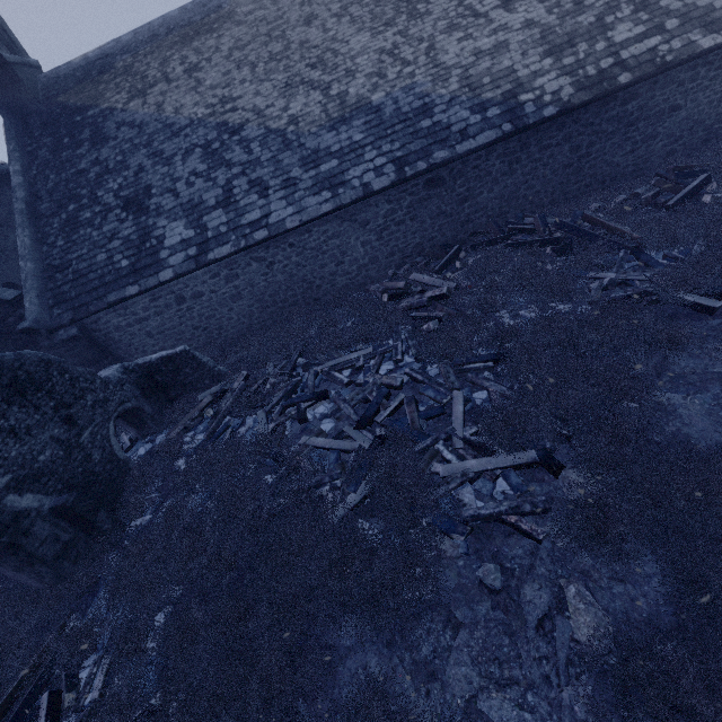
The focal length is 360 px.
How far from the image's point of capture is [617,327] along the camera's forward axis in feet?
21.5

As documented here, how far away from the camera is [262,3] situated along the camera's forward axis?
38.6ft

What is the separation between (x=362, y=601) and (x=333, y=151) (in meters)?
10.8

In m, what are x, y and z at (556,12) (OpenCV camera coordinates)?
(5.47, -9.72, 10.09)

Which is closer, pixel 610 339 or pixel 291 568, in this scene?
pixel 291 568

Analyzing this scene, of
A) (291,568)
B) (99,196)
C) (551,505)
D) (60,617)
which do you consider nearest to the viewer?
(551,505)

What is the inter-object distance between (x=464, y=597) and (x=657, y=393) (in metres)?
4.30

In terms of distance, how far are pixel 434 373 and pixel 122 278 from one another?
9.67 metres

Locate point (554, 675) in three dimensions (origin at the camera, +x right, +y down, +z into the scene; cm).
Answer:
(197, 320, 368)

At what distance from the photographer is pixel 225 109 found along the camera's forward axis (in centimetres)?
1119

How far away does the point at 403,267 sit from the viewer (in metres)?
11.5

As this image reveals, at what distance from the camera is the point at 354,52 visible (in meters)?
10.8

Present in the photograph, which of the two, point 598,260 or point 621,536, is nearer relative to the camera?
point 621,536

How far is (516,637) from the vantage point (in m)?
4.03

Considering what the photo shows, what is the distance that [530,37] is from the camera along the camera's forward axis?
10.1 metres

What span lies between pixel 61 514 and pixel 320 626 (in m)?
5.22

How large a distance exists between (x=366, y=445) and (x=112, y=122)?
13.4 meters

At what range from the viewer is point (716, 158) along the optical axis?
10.2 m

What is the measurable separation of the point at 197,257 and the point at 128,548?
7.57 metres

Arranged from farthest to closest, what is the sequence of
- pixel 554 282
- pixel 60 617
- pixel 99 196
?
1. pixel 99 196
2. pixel 554 282
3. pixel 60 617

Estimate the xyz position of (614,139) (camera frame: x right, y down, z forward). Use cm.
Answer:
(728, -638, 1038)

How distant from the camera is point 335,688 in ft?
13.9

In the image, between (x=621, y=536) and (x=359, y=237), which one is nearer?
(x=621, y=536)
